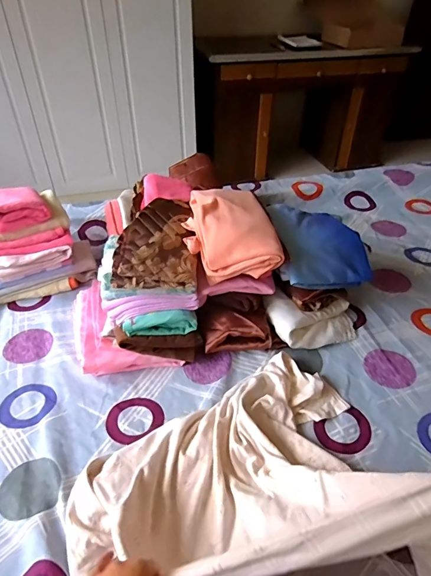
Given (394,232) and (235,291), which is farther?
(394,232)

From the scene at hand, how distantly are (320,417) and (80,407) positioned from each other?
0.408 meters

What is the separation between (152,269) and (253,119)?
146.6 cm

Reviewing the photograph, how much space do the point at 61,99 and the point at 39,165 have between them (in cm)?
29.4

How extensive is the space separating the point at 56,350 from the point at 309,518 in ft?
1.779

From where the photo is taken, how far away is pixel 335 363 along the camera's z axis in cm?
76.3

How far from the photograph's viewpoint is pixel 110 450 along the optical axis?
0.631 meters

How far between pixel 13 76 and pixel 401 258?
1.535 meters

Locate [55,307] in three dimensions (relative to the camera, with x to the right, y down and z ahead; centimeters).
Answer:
(-35.0, 4.3, 88.0)

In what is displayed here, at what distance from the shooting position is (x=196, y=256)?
0.717m

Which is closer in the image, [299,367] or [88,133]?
[299,367]

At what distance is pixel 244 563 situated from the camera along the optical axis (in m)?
0.350

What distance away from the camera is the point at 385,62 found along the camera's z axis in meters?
1.786

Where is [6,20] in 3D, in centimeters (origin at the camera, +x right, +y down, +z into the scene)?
(-73.9, -94.1, 141.8)

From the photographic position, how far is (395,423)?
2.190 feet

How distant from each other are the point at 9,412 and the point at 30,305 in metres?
0.286

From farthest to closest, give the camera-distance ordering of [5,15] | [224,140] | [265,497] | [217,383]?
[224,140] → [5,15] → [217,383] → [265,497]

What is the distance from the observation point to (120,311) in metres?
0.717

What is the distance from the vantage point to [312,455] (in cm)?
61.5

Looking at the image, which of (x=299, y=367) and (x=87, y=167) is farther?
(x=87, y=167)

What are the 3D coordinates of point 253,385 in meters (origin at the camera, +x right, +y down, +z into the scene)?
(0.064, 0.164, 0.680)

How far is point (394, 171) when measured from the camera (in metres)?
1.250

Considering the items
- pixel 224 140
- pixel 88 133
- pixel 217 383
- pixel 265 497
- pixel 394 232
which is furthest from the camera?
pixel 224 140
